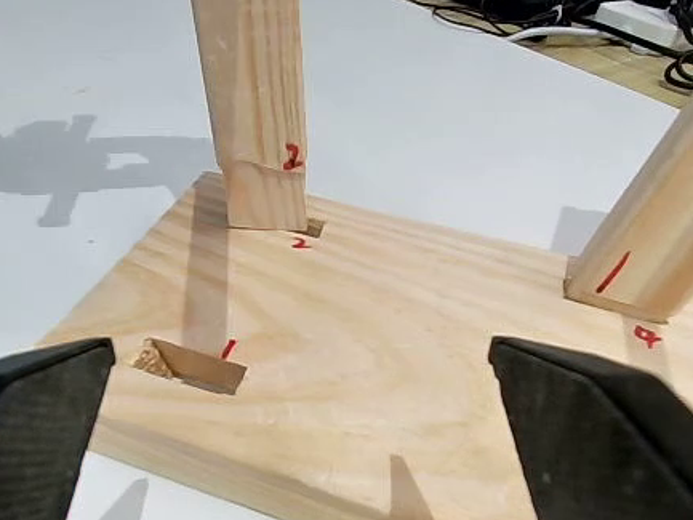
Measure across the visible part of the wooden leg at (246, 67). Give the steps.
True size ≈ 3.5 cm
Edge pixels: (204, 70), (302, 65)
Size in pixels = √((302 - 204)² + (70 - 65)²) = 98 px
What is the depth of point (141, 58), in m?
0.400
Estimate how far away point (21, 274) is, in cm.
21.5
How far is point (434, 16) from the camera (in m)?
0.512
